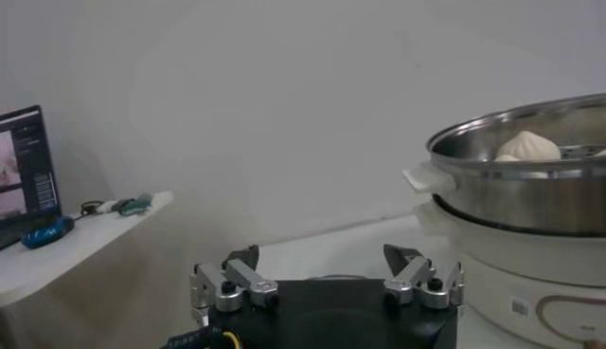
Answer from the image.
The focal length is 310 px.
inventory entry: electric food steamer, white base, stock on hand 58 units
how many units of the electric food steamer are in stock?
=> there are 58 units in stock.
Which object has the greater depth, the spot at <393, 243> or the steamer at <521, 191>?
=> The spot at <393, 243>.
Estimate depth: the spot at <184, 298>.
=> Approx. 87.5 cm.
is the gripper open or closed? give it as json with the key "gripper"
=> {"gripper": "open"}
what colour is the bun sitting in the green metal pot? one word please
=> silver*
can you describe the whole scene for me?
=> a two-fingered gripper reaches in from the bottom of the view, in front of a plain pale wall. on the right there's a round metal pot on a white base with a pale bun inside, and on the left a laptop sits on a white surface with a few small items next to it.
